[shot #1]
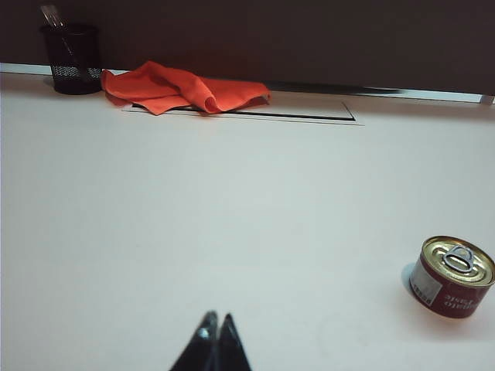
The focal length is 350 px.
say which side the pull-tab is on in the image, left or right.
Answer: right
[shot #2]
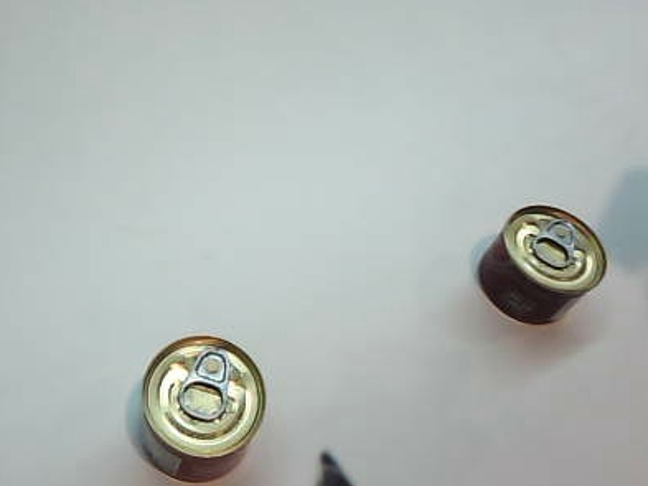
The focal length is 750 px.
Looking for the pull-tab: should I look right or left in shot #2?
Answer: left
